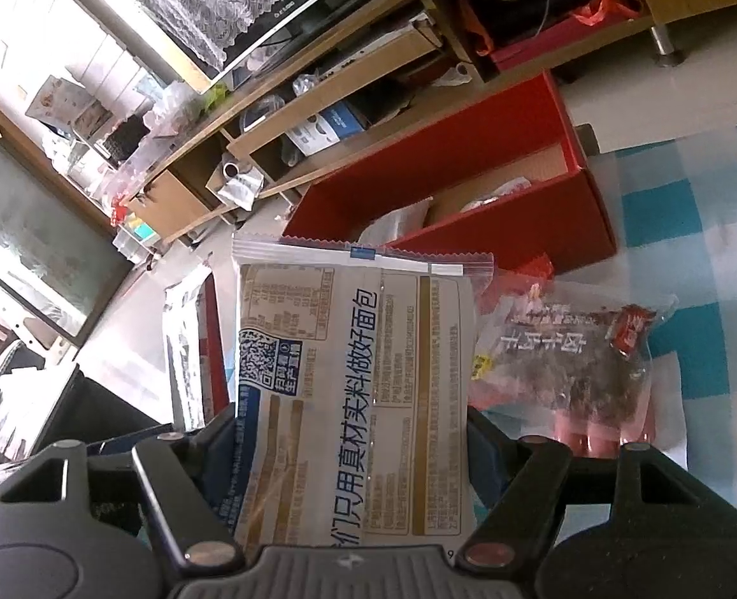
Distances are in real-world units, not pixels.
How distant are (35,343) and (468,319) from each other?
344.9 cm

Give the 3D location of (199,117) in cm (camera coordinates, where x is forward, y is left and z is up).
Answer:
(156.0, 60.9, 66.2)

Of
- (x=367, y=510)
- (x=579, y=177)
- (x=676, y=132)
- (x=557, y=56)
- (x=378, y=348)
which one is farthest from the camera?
(x=557, y=56)

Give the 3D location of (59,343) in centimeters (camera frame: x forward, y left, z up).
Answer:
(259.0, 198.3, -28.2)

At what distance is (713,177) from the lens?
0.26 m

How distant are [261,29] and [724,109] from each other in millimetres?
1121

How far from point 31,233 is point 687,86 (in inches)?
124.34

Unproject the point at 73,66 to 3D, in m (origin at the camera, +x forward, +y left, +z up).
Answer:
(1.629, 1.297, 1.045)

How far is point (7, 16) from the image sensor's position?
1430 millimetres

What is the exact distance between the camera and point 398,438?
12.1 cm

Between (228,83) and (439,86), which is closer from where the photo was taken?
(439,86)

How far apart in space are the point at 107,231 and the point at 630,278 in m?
3.00

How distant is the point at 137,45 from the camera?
148.8 cm

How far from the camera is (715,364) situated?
0.633ft

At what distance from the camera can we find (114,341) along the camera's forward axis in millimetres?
2047

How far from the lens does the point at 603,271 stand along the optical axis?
0.28 m

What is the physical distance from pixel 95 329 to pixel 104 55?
5.242 ft

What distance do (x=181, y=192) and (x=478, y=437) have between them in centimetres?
169.9

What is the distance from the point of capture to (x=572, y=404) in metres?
0.21

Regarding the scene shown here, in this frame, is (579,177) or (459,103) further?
(459,103)

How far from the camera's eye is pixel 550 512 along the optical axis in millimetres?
66

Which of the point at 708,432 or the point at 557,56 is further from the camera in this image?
the point at 557,56

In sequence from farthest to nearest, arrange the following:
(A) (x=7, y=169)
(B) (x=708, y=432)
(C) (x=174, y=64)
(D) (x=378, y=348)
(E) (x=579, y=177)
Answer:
(A) (x=7, y=169), (C) (x=174, y=64), (E) (x=579, y=177), (B) (x=708, y=432), (D) (x=378, y=348)
